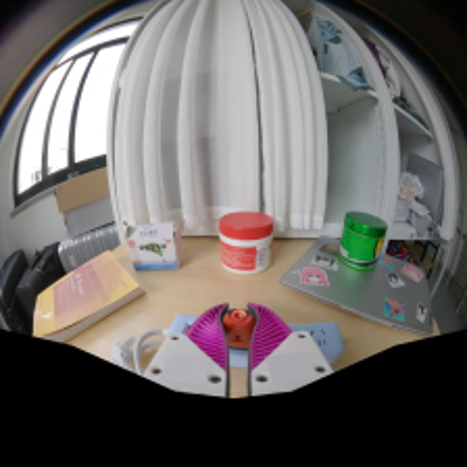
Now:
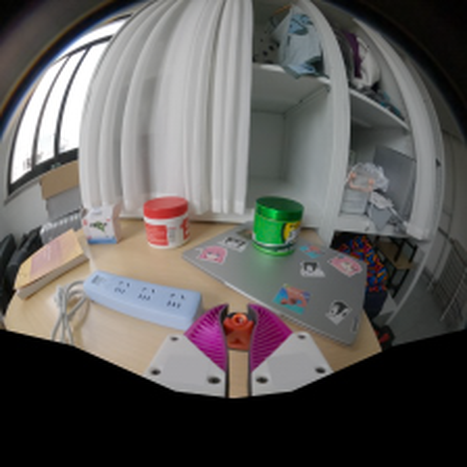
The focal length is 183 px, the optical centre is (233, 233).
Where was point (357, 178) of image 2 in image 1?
[403, 188]
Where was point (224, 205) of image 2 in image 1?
[305, 220]
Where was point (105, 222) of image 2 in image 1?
[163, 243]
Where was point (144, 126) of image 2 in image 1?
[203, 127]
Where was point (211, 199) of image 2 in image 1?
[290, 213]
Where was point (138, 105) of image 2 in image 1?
[194, 101]
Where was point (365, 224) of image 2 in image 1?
[410, 231]
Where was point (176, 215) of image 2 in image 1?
[264, 235]
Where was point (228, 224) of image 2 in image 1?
[299, 239]
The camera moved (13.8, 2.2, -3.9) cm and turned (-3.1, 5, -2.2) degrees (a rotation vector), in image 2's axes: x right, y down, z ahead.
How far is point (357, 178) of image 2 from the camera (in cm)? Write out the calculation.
Same point in image 1: (403, 188)
Lens distortion: too large to triangulate
Depth: about 42.6 cm
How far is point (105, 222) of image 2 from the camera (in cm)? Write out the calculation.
Same point in image 1: (163, 243)
Lens distortion: too large to triangulate
Depth: about 34.0 cm
